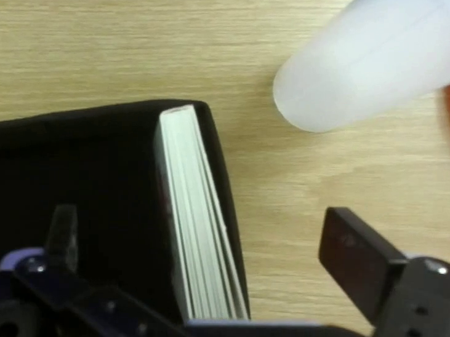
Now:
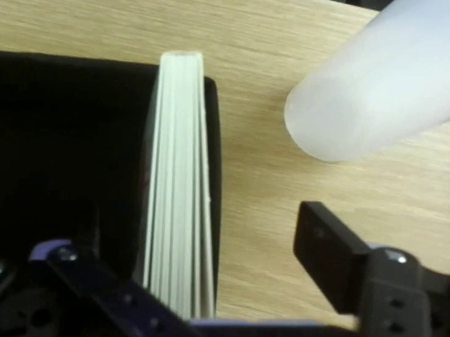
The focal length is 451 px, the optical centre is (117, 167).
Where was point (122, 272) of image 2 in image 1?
[161, 270]
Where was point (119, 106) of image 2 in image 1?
[127, 131]
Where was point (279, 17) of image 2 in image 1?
[251, 7]
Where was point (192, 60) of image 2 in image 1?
[186, 114]
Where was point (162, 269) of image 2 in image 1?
[198, 289]
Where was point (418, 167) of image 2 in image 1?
[404, 117]
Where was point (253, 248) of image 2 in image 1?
[269, 223]
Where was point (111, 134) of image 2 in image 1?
[124, 153]
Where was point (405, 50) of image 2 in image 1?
[365, 54]
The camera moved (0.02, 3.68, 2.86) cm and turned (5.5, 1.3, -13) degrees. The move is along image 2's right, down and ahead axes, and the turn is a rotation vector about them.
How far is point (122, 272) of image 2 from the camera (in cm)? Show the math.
In image 1: (161, 270)
Lens distortion: small
With the camera's turn undone = (161, 270) rotated by (-5.5, -1.3, 13) degrees = (122, 323)
Shift in y = 323 - 272 = 51 px
Pixels from centre = 323 - 167 = 156 px
Depth = (focal length × move down - pixels from centre × move ahead) / shift = (451 × 3.68 - 156 × 2.86) / 51 = (1659.68 - 446.16) / 51 = 1213.52 / 51 = 23.8 cm
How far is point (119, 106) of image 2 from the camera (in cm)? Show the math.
In image 1: (127, 131)
Lens distortion: small
With the camera's turn undone = (127, 131) rotated by (-5.5, -1.3, 13) degrees = (120, 176)
Shift in y = 176 - 106 = 70 px
Pixels from centre = 176 - 167 = 9 px
Depth = (focal length × move down - pixels from centre × move ahead) / shift = (451 × 3.68 - 9 × 2.86) / 70 = (1659.68 - 25.74) / 70 = 1633.94 / 70 = 23.3 cm
